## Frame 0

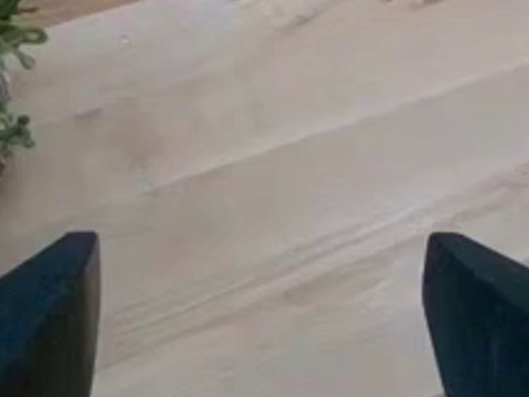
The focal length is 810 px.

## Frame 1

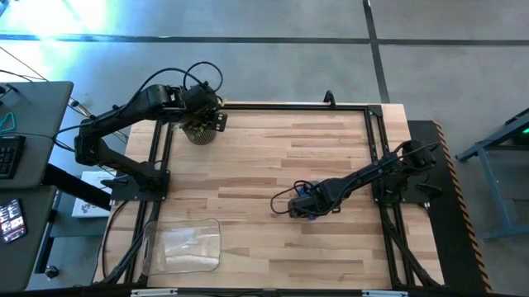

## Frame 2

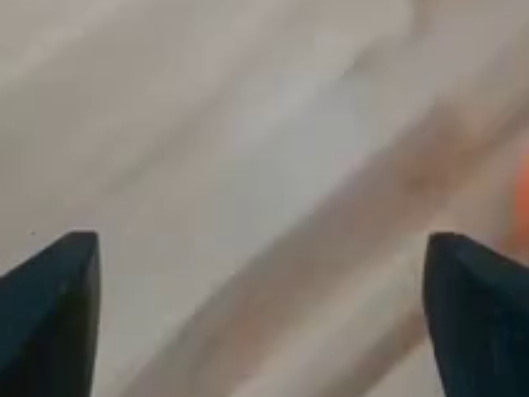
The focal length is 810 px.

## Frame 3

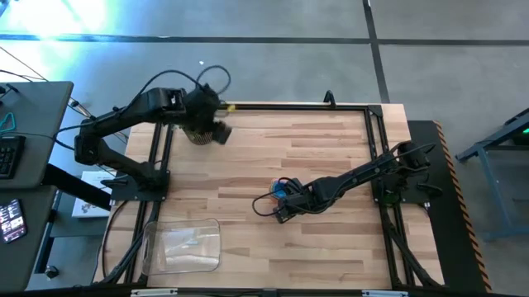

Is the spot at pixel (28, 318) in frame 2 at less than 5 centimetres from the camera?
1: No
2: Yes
1
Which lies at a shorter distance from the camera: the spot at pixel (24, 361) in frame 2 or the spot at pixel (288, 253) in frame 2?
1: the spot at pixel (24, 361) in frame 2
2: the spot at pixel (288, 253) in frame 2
1
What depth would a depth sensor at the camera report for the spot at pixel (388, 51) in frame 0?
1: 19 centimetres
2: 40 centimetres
2
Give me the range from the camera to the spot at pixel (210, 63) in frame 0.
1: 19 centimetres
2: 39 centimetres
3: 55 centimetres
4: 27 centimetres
2
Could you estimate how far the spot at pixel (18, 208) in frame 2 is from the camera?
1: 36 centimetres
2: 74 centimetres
1
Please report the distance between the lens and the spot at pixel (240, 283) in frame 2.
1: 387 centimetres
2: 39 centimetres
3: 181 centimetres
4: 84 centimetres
2
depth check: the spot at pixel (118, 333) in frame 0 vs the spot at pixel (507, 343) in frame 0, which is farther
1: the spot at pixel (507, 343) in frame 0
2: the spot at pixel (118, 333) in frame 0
2
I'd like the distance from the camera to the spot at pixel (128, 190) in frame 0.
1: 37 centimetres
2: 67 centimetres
1
